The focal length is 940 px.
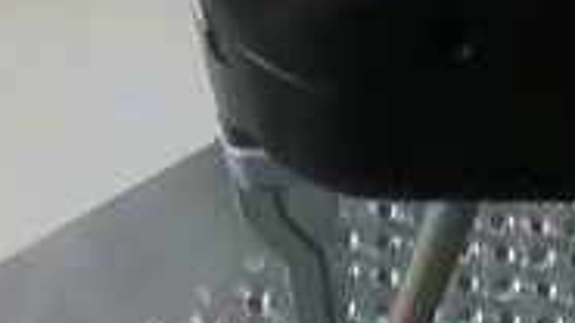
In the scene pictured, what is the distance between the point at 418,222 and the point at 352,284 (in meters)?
0.037

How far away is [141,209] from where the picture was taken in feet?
1.086

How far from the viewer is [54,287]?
310 millimetres

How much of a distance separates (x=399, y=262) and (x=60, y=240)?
111mm

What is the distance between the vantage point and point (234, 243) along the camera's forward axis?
1.063 ft

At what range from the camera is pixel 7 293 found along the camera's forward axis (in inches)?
12.09

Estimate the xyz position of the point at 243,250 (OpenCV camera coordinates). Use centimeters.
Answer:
(-1.5, 3.0, 32.3)

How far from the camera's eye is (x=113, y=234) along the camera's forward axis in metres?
0.323

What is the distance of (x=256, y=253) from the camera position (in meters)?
0.322

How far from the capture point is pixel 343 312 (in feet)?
1.015

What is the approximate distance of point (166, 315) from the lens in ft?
1.001

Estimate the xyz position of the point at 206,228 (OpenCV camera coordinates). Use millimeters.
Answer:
(-27, 23, 328)

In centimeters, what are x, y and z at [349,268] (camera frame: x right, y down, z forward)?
(2.1, 3.6, 32.1)

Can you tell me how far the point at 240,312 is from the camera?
307mm
